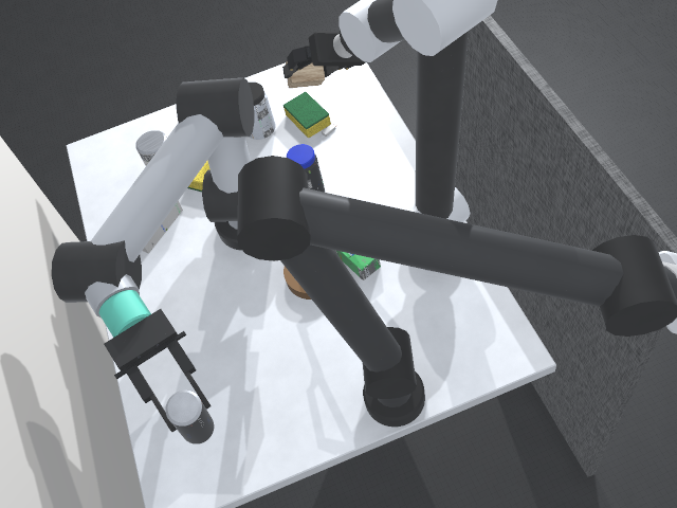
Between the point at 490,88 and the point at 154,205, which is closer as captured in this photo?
the point at 154,205

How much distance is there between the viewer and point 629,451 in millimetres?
1961

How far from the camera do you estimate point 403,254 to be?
2.587ft

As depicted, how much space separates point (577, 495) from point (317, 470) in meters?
0.99

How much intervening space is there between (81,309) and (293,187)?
113.7 centimetres

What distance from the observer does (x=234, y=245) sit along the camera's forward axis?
1457mm

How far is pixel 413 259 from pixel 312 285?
14.6cm

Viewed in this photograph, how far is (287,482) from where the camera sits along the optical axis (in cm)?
121.2

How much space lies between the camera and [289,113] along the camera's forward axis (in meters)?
1.63

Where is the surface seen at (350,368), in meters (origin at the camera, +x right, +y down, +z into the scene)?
(0.021, 0.202, 1.295)

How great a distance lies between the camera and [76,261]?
3.894 ft

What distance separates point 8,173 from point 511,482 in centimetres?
146.1

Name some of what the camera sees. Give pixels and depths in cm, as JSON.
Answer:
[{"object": "can", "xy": [189, 417], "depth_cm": 105.9}, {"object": "sponge", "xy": [307, 114], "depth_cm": 161.0}]

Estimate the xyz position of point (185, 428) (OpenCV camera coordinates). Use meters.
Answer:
(-0.223, 0.254, 1.070)

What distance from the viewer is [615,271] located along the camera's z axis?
79.6cm

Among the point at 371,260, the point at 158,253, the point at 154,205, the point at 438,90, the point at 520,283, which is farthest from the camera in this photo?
the point at 158,253

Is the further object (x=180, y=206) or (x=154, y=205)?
(x=180, y=206)

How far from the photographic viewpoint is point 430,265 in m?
0.80
